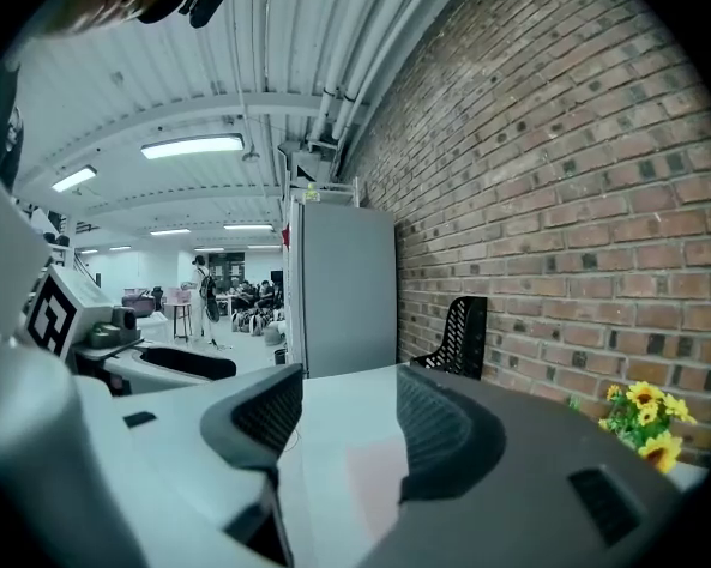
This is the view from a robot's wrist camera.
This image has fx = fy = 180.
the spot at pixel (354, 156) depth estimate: 1.669m.
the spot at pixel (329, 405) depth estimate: 0.485m.
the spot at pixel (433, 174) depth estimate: 0.714m.
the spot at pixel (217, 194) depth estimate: 2.529m.
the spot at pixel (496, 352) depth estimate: 0.489m.
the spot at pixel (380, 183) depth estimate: 1.189m.
